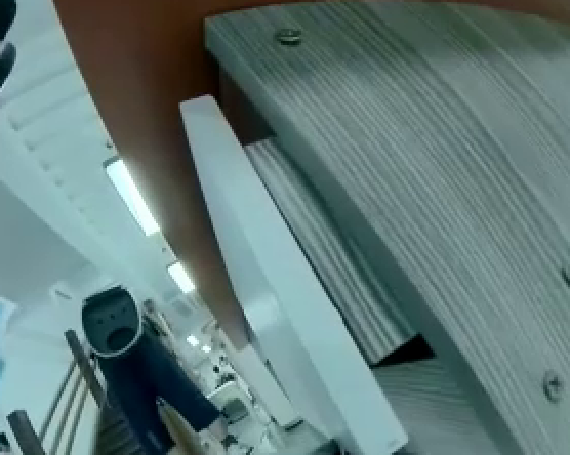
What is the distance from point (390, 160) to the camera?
82mm

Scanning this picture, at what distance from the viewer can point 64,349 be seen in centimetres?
390.1

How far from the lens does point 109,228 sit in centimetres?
335.1

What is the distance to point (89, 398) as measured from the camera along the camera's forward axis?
347.5cm

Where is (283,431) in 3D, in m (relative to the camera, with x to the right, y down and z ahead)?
(-0.043, 1.157, 1.536)

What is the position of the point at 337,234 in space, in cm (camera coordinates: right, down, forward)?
(1.6, 0.2, 9.8)

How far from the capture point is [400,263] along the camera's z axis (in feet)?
0.293

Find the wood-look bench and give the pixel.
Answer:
(507,222)

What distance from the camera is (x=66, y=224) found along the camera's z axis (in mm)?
2807

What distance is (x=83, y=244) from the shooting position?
315.1 cm

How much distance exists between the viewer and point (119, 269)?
3.950 m
